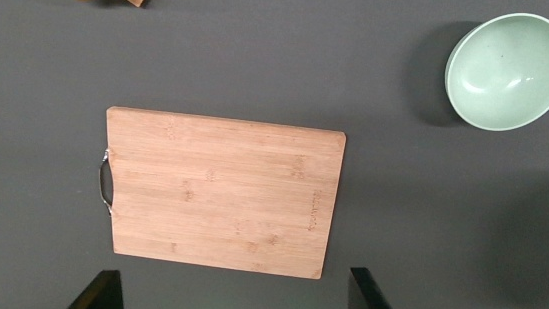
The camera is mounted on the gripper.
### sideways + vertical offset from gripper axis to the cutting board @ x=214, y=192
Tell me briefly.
Shift 5.8 cm to the left and 3.9 cm down.

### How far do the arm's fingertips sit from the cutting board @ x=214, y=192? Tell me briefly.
It measures 40.8 cm.

